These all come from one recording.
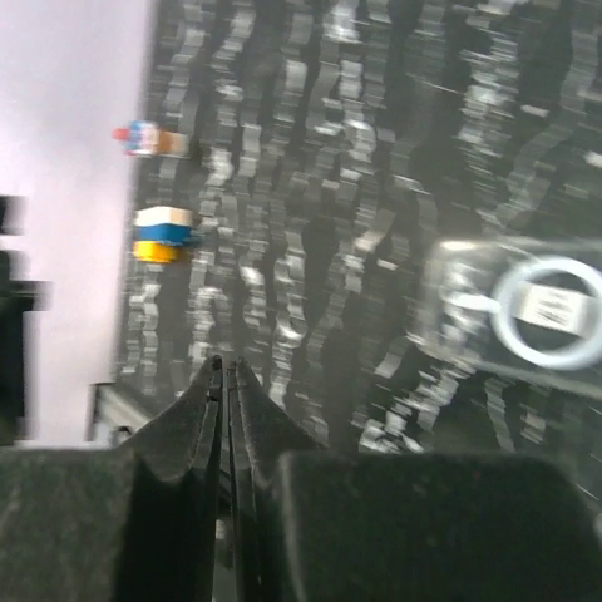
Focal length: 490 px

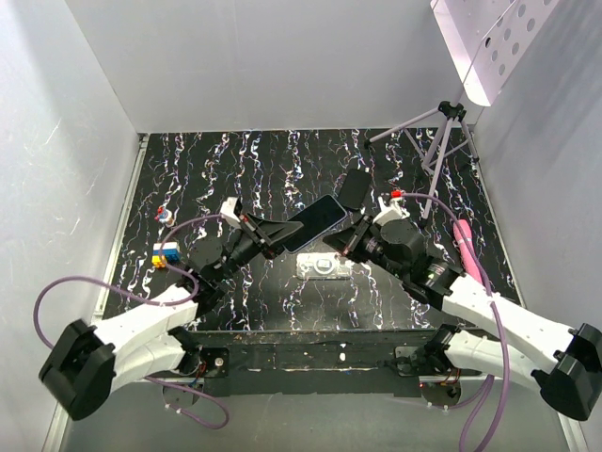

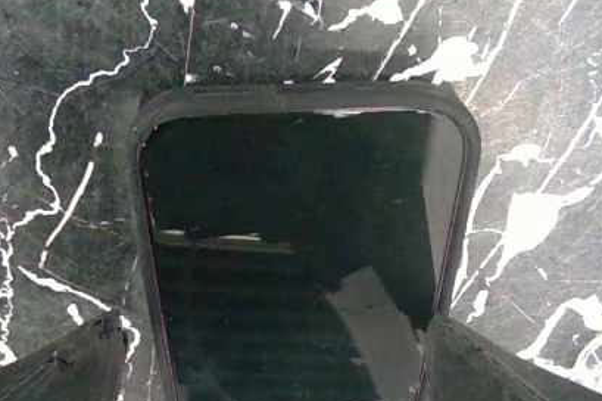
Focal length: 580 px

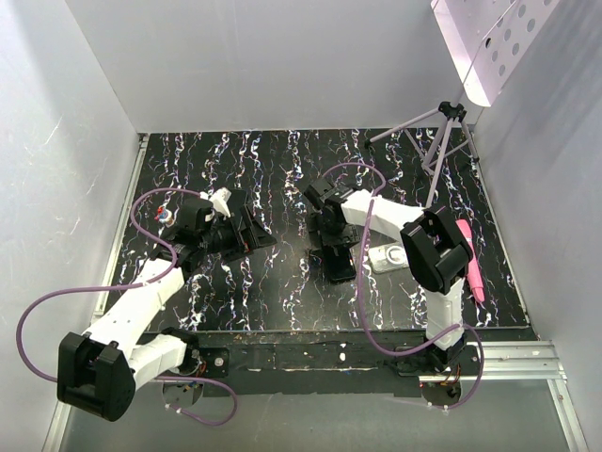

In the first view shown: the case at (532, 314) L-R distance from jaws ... 17 centimetres to the right
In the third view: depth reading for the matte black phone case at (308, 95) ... 12 centimetres
